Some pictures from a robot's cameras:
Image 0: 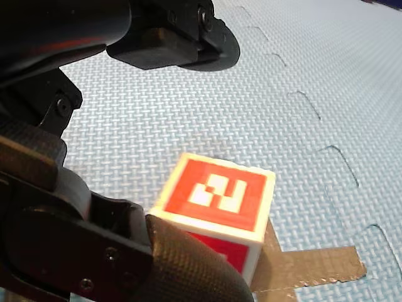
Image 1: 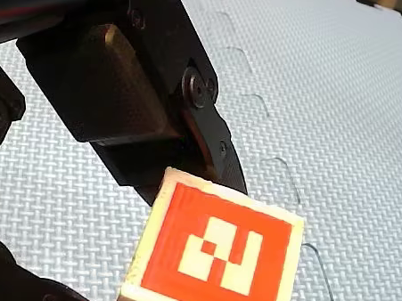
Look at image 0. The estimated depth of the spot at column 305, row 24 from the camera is 362mm.
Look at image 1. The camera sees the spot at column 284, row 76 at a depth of 361mm.
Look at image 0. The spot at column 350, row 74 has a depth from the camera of 294mm.
